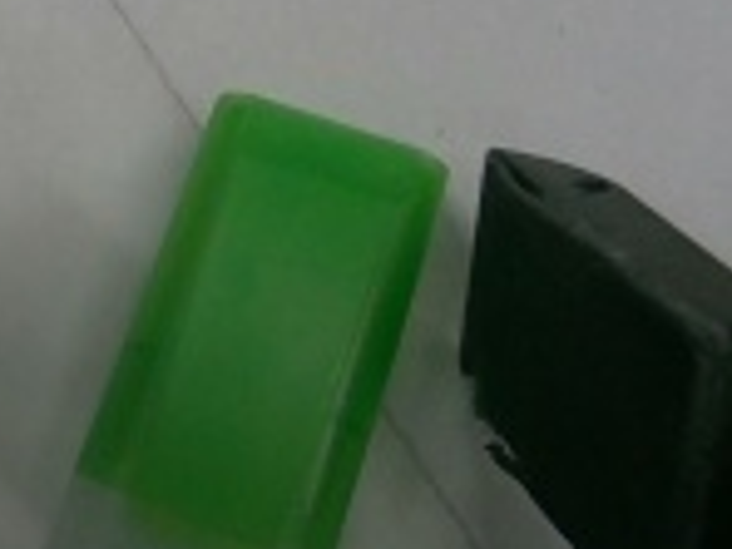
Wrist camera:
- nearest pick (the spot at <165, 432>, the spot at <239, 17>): The spot at <165, 432>.
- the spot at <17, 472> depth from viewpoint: 10.3 centimetres.
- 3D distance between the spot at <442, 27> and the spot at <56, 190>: 4.5 centimetres.
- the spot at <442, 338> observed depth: 11.2 centimetres.
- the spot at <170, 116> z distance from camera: 11.3 centimetres.
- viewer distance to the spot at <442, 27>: 11.9 centimetres.
